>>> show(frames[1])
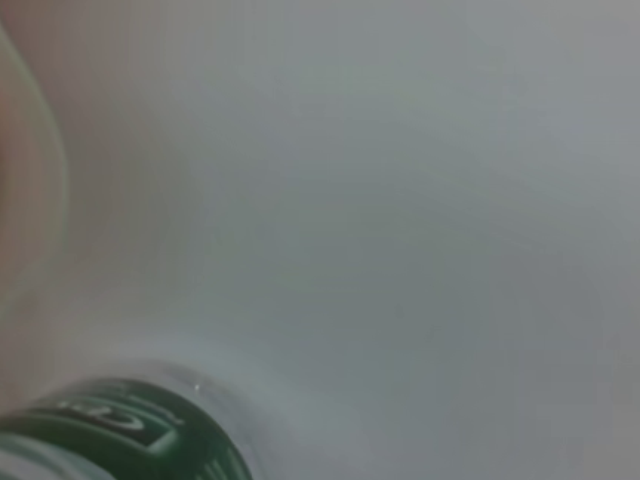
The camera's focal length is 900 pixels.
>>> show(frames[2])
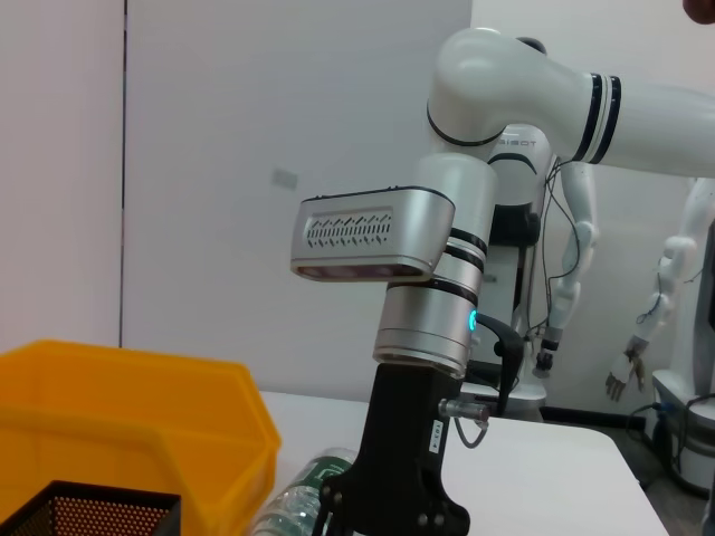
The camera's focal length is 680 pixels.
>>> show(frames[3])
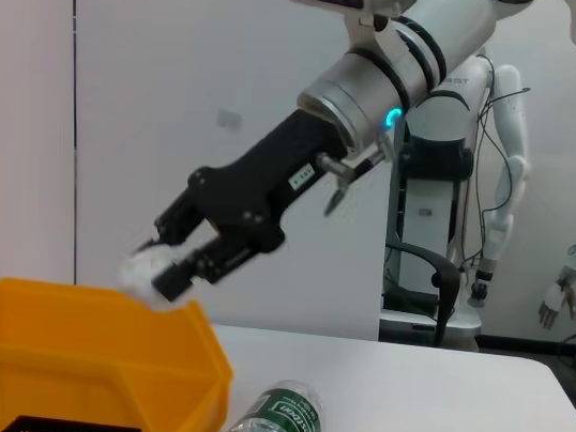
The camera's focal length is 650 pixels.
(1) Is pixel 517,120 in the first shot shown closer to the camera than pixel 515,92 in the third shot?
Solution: yep
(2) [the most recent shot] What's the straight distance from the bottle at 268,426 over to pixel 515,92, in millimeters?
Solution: about 2013 millimetres
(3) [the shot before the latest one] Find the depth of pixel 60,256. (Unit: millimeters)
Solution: about 718 millimetres
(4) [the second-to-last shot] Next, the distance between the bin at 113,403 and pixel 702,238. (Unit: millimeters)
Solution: about 2277 millimetres
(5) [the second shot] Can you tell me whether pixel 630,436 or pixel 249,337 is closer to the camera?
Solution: pixel 249,337
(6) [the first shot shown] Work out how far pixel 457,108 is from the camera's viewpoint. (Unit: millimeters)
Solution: about 201 millimetres
